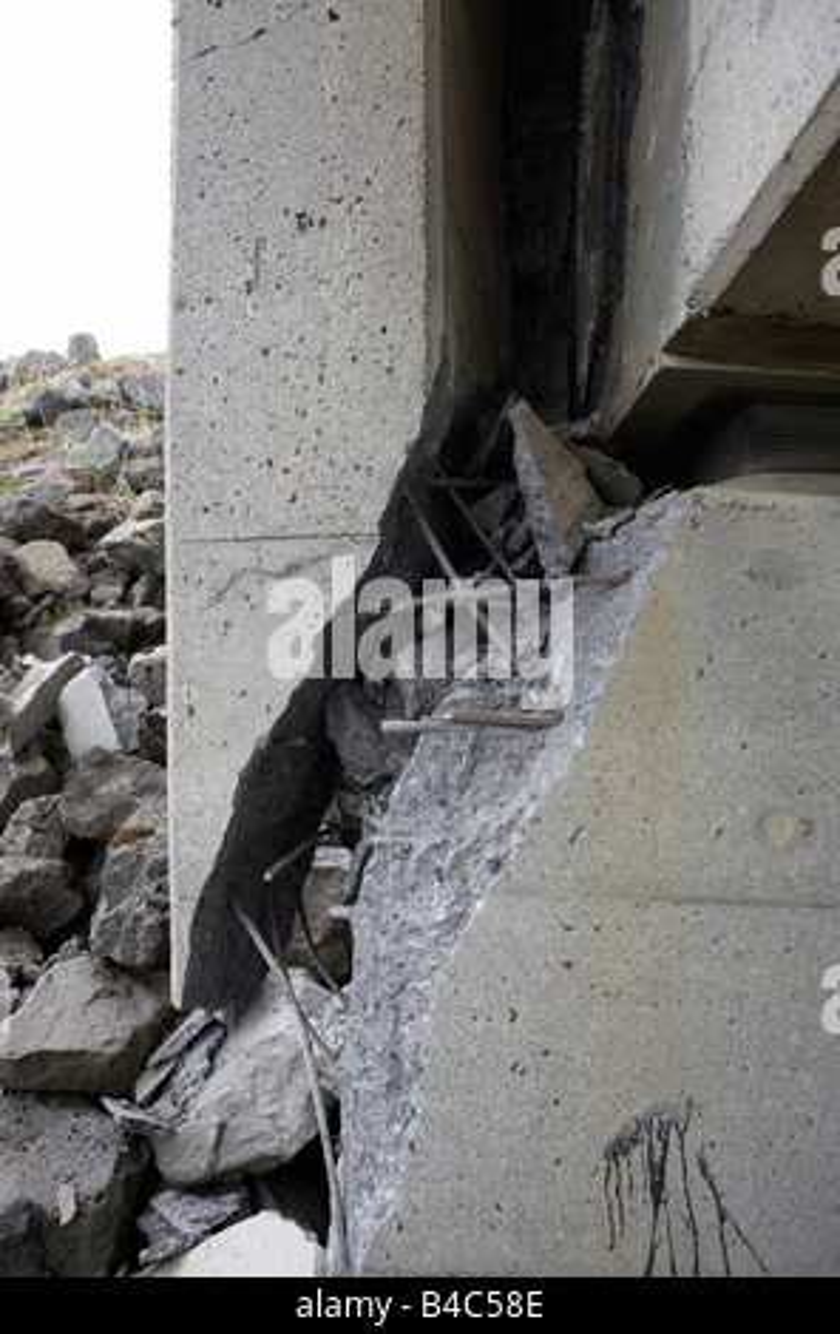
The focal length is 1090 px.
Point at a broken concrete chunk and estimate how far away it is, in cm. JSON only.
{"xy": [253, 1094], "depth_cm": 248.5}
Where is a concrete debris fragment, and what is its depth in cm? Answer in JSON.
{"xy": [551, 492], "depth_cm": 205.7}
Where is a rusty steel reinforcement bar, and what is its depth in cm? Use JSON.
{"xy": [475, 722], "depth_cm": 188.8}
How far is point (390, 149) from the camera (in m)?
2.01
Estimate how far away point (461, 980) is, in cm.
173.3
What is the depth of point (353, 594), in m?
2.00
